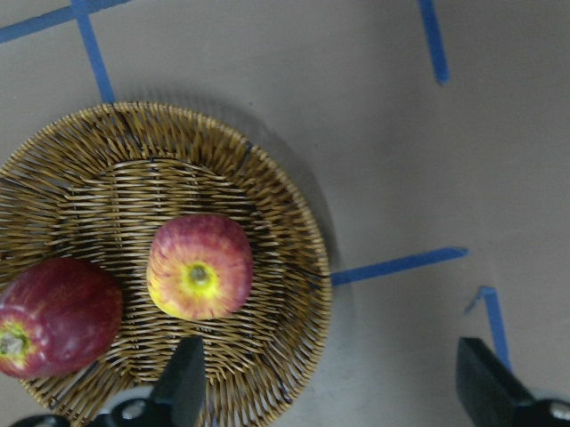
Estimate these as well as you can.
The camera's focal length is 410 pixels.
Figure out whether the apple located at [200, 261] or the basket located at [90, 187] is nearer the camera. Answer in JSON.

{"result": "apple"}

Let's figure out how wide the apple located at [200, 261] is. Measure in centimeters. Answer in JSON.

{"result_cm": 6.3}

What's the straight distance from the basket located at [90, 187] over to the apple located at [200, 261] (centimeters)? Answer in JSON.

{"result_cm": 12.6}

